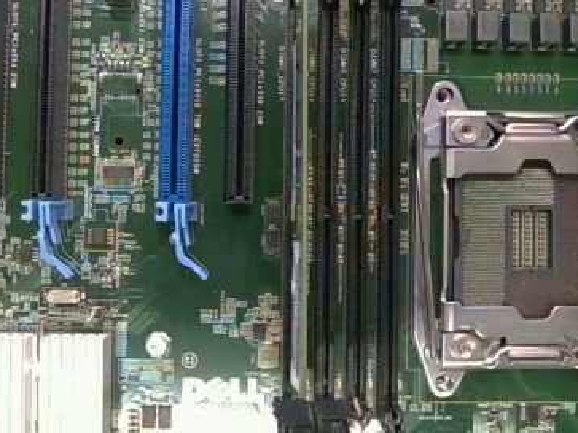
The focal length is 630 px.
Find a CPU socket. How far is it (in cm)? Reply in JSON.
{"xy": [535, 277], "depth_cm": 20.8}
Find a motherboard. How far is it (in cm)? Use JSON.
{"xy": [355, 102], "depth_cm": 21.0}
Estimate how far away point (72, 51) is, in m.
0.21
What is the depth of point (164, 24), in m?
0.20
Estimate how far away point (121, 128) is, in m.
0.21
